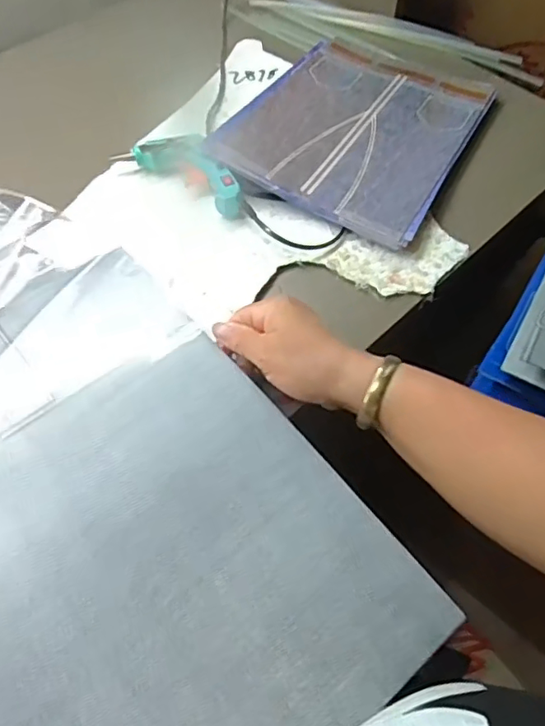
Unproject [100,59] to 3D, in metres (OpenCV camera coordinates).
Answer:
(-0.226, -0.399, 0.763)

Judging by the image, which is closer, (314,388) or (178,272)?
(314,388)

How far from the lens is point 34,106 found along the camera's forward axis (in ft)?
2.507

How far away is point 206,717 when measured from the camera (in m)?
0.343

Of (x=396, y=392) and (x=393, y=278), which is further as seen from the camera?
(x=393, y=278)

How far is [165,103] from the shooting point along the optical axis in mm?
790

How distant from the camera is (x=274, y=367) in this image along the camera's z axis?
0.411 metres

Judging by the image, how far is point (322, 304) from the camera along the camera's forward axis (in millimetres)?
525

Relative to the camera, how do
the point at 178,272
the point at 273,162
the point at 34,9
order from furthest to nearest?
the point at 34,9, the point at 273,162, the point at 178,272

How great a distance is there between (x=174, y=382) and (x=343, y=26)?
587 millimetres

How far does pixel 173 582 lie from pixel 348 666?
0.121 metres

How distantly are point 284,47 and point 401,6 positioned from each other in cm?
16.3

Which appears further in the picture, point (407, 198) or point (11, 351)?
point (407, 198)

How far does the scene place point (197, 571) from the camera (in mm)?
375

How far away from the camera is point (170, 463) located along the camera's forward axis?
39.9 cm

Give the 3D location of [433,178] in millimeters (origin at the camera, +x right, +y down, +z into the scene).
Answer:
(159, -183, 574)

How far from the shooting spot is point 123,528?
0.378 metres

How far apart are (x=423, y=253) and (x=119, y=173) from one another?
1.052 ft

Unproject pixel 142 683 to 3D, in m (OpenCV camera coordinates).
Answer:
(-0.077, 0.191, 0.346)

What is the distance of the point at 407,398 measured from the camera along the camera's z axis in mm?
380

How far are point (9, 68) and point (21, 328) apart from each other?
0.479m

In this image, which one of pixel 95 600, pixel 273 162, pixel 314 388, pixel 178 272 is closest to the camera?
pixel 95 600

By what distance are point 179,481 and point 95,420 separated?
0.074 meters
